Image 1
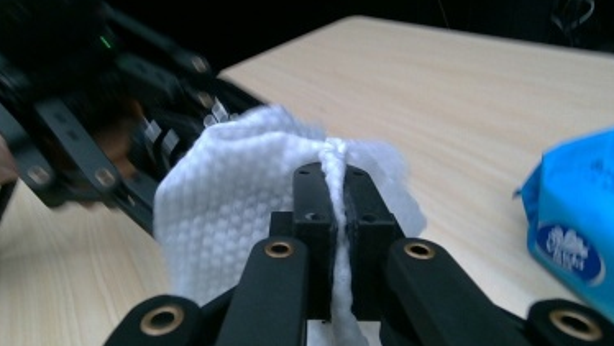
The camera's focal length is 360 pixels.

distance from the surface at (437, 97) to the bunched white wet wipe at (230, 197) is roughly 33.0 centimeters
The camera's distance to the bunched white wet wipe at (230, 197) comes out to 10.7 centimeters.
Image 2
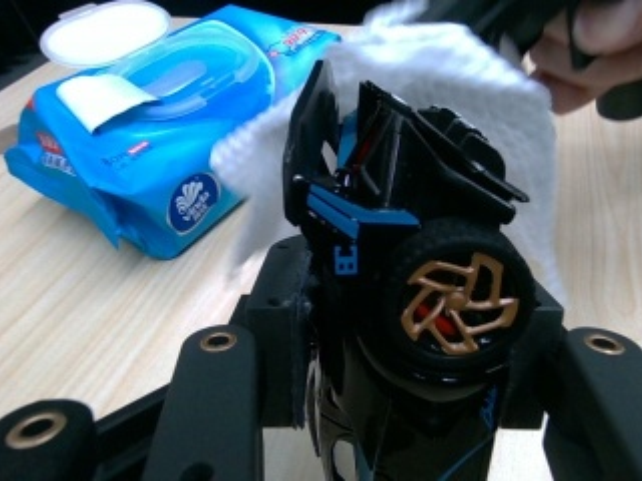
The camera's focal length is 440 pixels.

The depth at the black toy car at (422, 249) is 6.4 centimeters.
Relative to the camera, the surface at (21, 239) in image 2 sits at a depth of 28.1 centimeters.
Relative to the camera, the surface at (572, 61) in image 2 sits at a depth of 15.4 centimeters.
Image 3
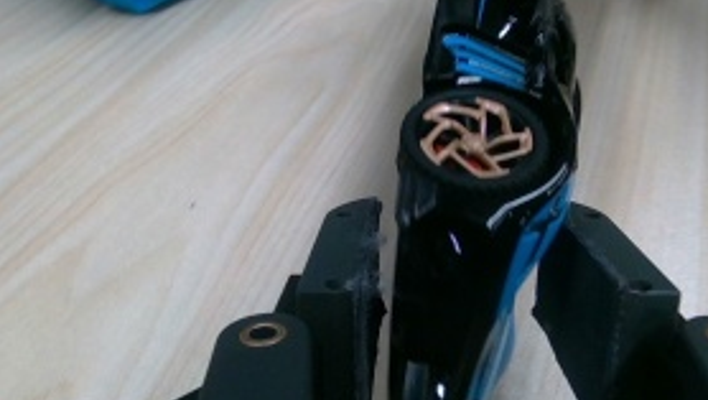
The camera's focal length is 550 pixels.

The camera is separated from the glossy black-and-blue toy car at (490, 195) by 7.5 centimeters.
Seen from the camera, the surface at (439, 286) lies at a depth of 7.9 centimeters.
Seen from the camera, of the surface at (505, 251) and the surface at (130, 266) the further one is the surface at (130, 266).
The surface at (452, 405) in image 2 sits 7.4 centimeters from the camera.
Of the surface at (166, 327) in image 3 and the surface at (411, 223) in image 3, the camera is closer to the surface at (411, 223) in image 3.
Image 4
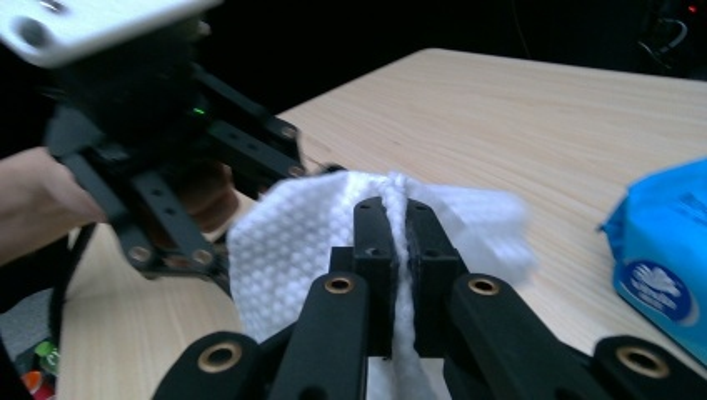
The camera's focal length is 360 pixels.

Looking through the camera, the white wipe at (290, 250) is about 11.1 centimeters away.
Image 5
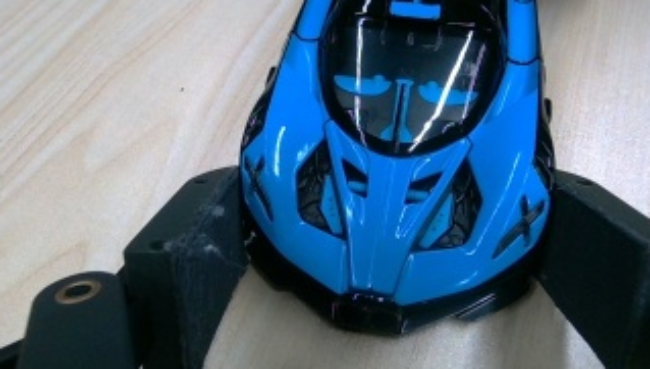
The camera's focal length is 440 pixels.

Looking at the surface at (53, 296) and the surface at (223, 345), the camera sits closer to the surface at (53, 296).
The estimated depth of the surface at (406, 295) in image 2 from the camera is 6.7 centimeters.
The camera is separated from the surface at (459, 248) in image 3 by 7.7 centimeters.
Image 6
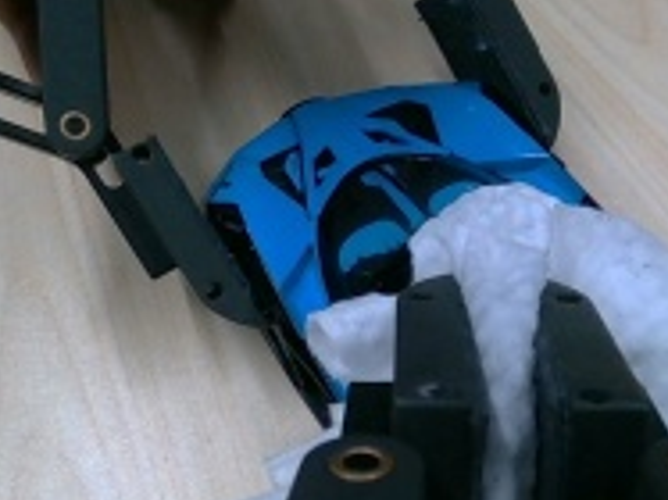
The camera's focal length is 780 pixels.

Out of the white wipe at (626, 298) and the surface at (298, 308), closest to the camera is the white wipe at (626, 298).
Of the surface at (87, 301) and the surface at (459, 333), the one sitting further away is the surface at (87, 301).
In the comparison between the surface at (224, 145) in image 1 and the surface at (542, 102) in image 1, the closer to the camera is the surface at (224, 145) in image 1.
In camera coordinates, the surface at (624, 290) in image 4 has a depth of 19.2 centimeters.
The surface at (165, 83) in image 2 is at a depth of 27.0 centimeters.
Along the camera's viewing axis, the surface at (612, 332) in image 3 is 6.9 centimeters out.
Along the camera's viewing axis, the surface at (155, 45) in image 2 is 29.4 centimeters out.
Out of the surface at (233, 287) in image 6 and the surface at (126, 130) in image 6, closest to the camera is the surface at (233, 287) in image 6.
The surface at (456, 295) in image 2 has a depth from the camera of 6.6 centimeters.
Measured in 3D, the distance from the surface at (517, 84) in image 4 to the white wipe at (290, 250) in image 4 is 43.8 centimeters.
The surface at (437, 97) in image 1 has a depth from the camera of 38.1 centimeters.
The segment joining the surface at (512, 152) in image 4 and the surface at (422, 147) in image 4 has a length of 8.8 centimeters.
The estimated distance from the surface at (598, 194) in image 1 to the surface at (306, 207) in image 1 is 17.1 centimeters.
